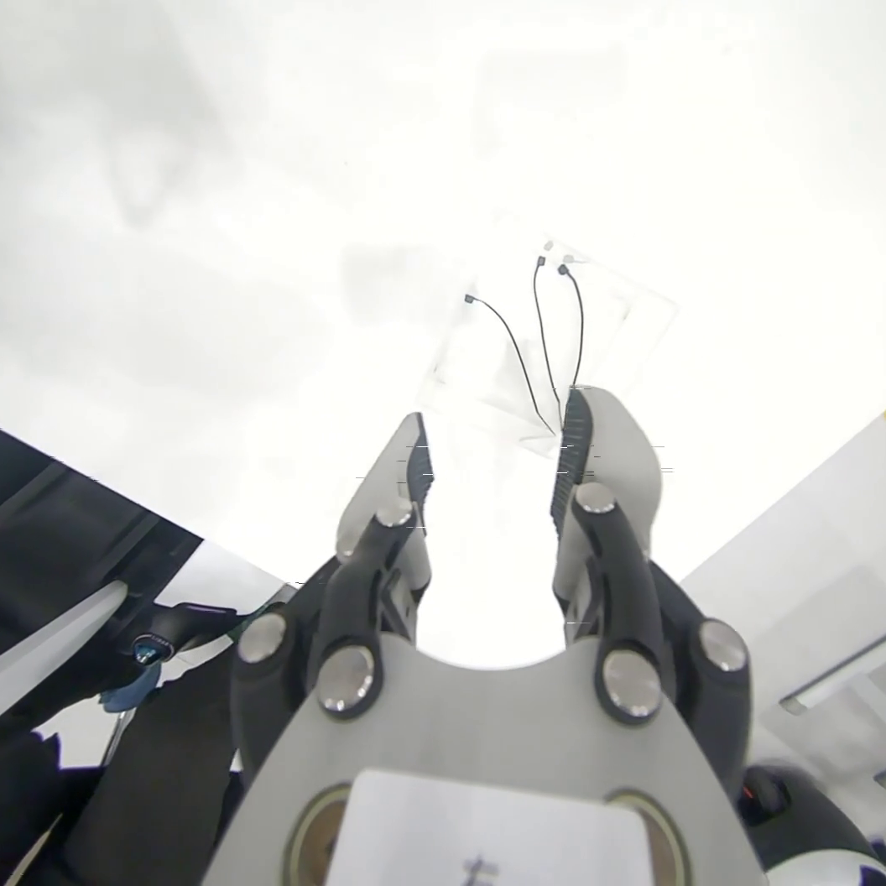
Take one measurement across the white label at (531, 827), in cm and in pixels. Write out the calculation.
Physical size ≈ 3.7 cm
Endpoints: (341, 827), (644, 827)
Size in pixels = 644 − 341 = 303 px
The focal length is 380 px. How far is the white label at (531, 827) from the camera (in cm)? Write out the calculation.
Distance = focal length × physical size / size in pixels = 380 × 3.7 / 303 = 4.6 cm
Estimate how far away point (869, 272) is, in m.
0.210
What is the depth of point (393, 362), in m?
0.210
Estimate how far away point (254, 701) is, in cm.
6.3
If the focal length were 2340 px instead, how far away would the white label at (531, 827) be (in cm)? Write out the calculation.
Distance = focal length × physical size / size in pixels = 2340 × 3.7 / 303 = 28.6 cm
